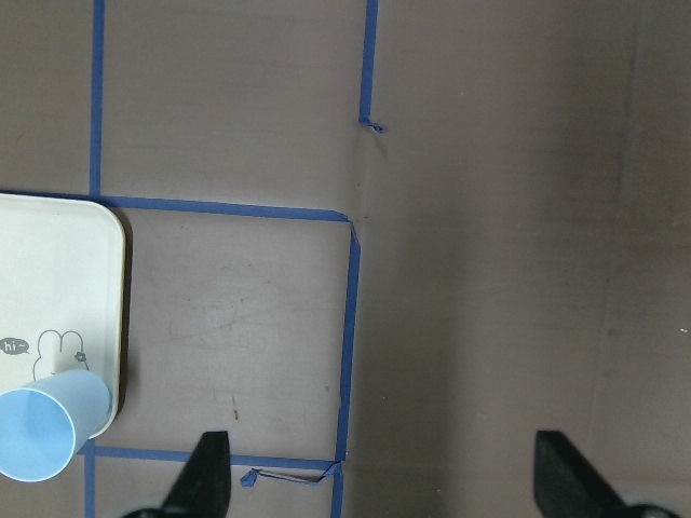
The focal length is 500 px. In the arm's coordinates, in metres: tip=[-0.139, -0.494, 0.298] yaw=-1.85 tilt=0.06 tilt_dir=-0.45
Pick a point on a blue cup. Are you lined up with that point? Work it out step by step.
Blue cup: at (51, 414)
Spot straight below the gripper: (360, 305)
Offset right in the image ≈ -0.289 m
Offset up in the image ≈ -0.095 m
Image right, in the arm's axes = (cos(yaw), sin(yaw)) = (cos(-1.85), sin(-1.85)) = (-0.276, -0.961)
Image up, in the arm's axes = (-sin(yaw), cos(yaw)) = (0.961, -0.276)
Move = offset right · image right + offset up · image up = -0.289 · (-0.276, -0.961) + (-0.095) · (0.961, -0.276) = (-0.012, 0.304) m
Goal = tip + move = (-0.139, -0.494) + (-0.012, 0.304) = (-0.151, -0.190) m
Distance to move = √((-0.012)² + 0.304²) = 0.304 m
Lined up (within 0.02 m)? 0.304 ≥ 0.02, so no
